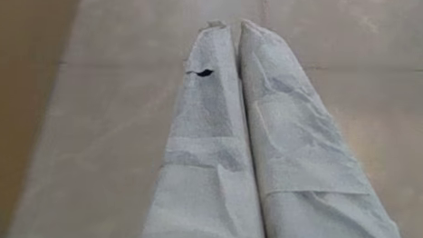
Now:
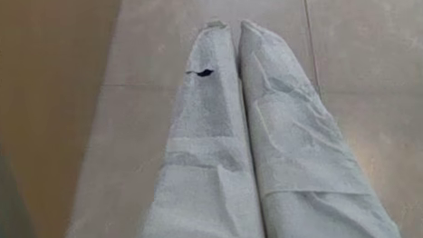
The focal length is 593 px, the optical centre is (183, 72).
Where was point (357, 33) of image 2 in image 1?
[309, 12]
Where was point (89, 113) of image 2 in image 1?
[45, 89]
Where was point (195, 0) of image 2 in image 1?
out of view
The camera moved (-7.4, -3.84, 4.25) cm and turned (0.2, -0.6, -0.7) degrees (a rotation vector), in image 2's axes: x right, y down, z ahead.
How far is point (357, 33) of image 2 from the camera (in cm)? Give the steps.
Match in image 1: (309, 12)
Lens distortion: small
Corrected for the turn = (309, 12) rotated by (-0.2, 0.6, 0.7) degrees = (316, 16)
Shift in x = 316 - 357 = -41 px
Pixels from centre = 316 - 183 = 133 px
Depth = (focal length * move right - pixels from centre * move ahead) / shift = (593 * (-7.4) - 133 * 4.25) / (-41) = (-4388.2 - 565.25) / (-41) = -4953.45 / (-41) = 120.8 cm
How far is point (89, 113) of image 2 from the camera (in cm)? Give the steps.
Match in image 1: (45, 89)
Lens distortion: small
Corrected for the turn = (45, 89) rotated by (-0.2, 0.6, 0.7) degrees = (51, 89)
Shift in x = 51 - 89 = -38 px
Pixels from centre = 51 - 183 = -132 px
Depth = (focal length * move right - pixels from centre * move ahead) / shift = (593 * (-7.4) - (-132) * 4.25) / (-38) = (-4388.2 - (-561)) / (-38) = -3827.2 / (-38) = 100.7 cm
